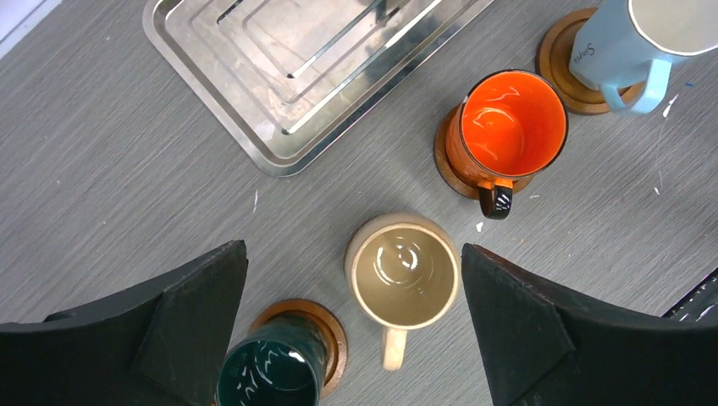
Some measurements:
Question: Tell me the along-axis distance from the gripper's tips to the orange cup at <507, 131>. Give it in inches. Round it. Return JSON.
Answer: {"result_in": 9}

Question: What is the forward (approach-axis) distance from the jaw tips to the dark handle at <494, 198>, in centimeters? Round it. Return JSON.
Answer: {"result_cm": 12}

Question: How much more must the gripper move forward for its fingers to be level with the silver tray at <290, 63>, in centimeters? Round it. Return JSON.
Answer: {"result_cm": 30}

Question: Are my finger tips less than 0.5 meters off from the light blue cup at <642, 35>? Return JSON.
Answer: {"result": true}

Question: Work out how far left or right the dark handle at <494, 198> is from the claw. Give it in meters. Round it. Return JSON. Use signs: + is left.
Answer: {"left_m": -0.12}

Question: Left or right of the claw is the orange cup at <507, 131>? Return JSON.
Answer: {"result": "right"}

